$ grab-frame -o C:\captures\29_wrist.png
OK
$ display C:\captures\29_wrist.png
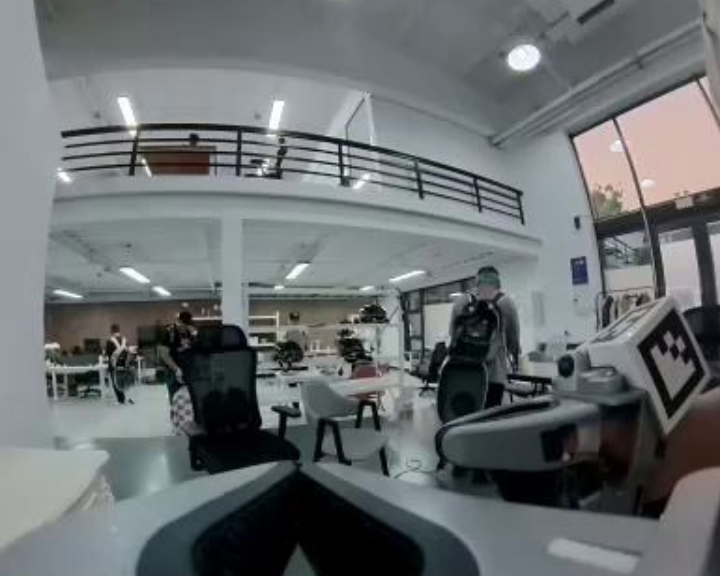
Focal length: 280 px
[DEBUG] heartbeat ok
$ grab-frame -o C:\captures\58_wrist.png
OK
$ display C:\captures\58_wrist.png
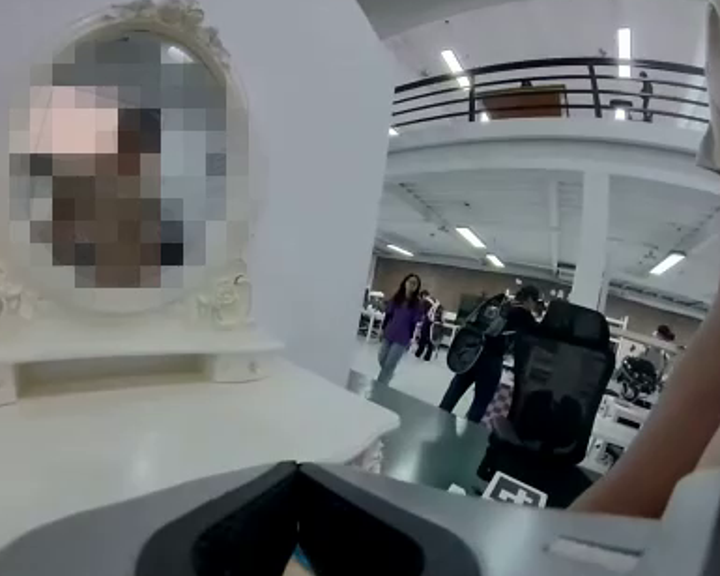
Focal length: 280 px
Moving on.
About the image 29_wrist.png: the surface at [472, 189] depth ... 16.5 feet.
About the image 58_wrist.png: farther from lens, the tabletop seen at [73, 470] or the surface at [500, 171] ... The surface at [500, 171].
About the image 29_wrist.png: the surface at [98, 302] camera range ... 13.8 feet.
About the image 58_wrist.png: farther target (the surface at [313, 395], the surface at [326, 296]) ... The surface at [326, 296].
